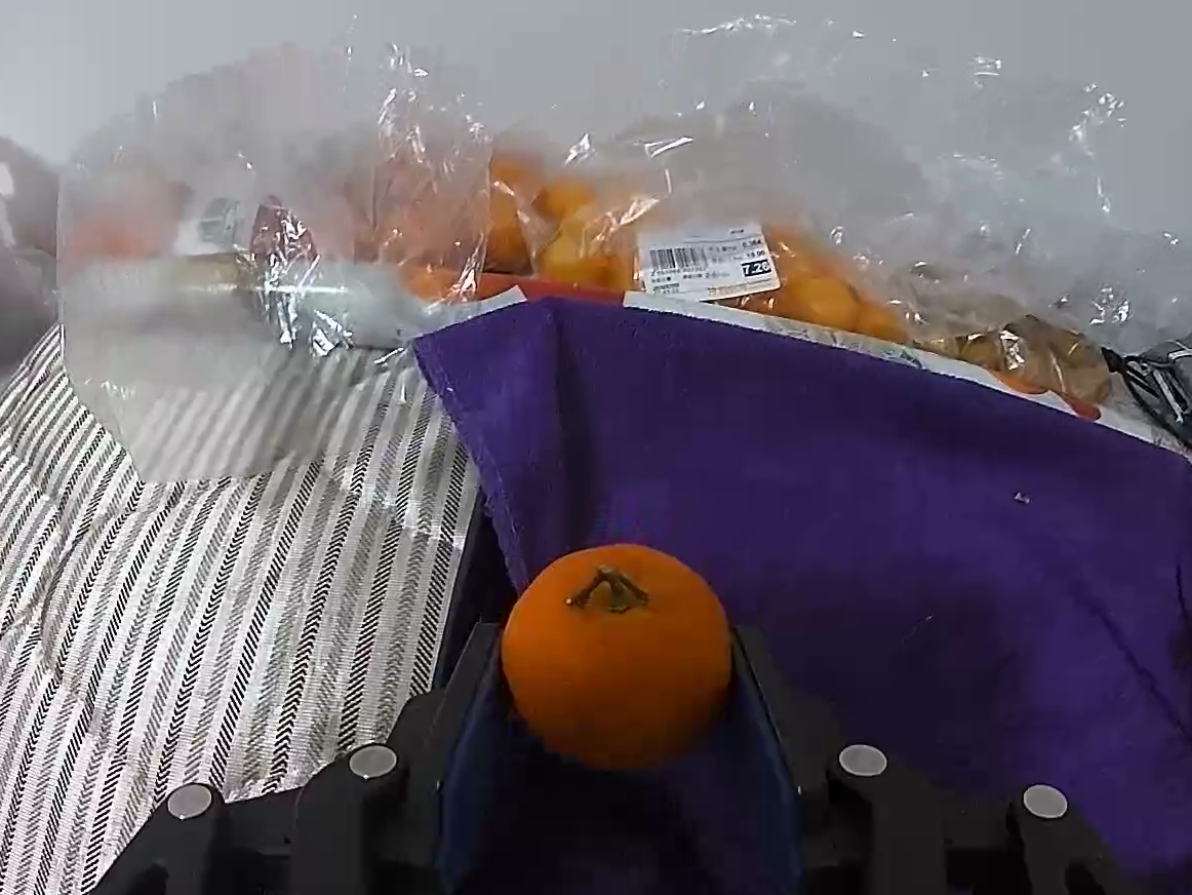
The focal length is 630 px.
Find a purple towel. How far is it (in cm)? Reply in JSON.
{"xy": [883, 508], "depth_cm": 20.5}
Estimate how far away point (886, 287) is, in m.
0.26
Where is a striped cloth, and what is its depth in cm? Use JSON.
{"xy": [114, 590], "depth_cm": 14.1}
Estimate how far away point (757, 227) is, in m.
0.26
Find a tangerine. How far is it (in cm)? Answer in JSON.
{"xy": [617, 657], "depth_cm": 9.8}
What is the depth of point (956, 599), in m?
0.18
